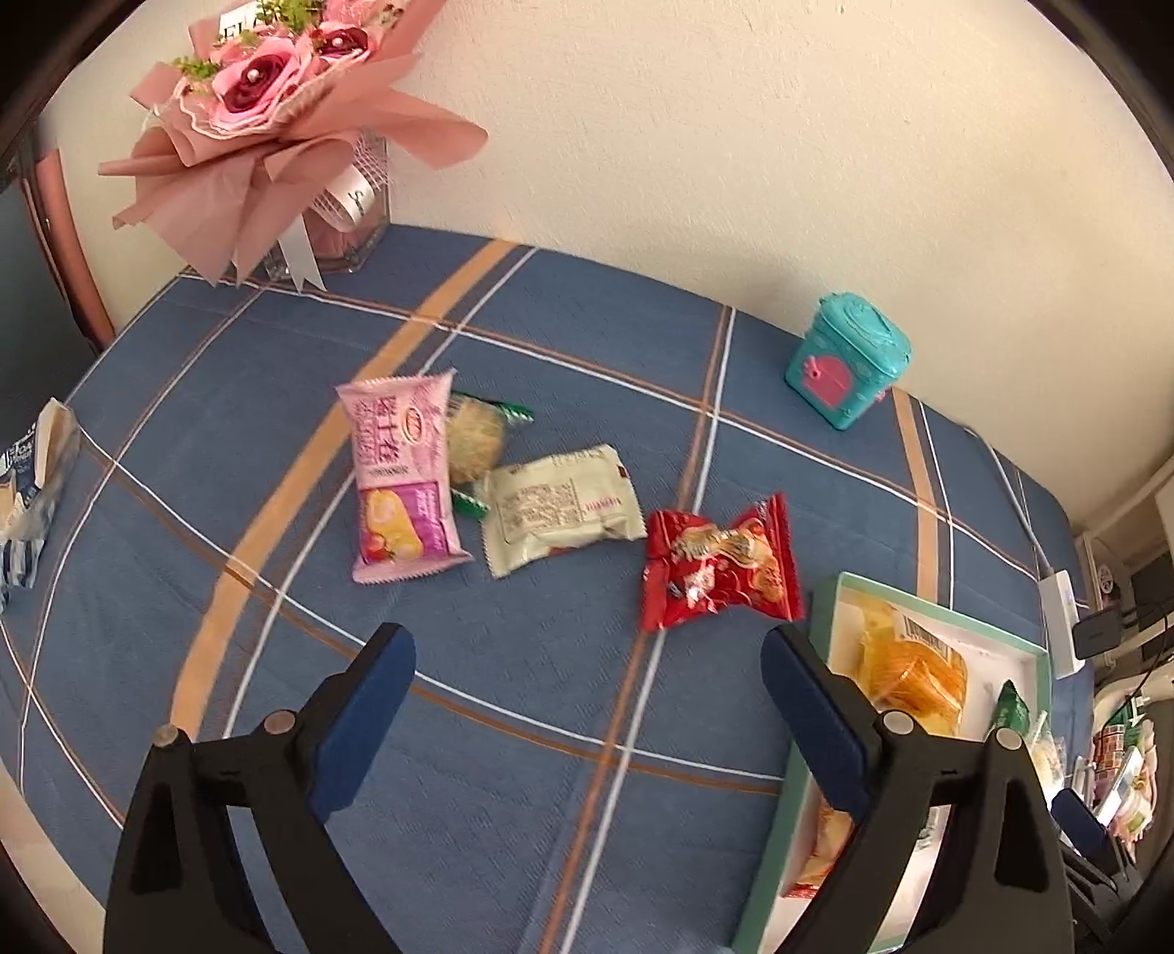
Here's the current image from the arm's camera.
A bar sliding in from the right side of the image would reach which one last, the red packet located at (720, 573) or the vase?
The vase.
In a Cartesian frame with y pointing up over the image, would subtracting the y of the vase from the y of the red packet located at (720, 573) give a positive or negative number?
Negative.
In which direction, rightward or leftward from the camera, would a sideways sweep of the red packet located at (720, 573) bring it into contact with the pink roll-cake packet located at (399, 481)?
Leftward.
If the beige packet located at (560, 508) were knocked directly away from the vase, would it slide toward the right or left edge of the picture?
Right.
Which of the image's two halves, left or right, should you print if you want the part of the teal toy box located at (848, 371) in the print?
Right.
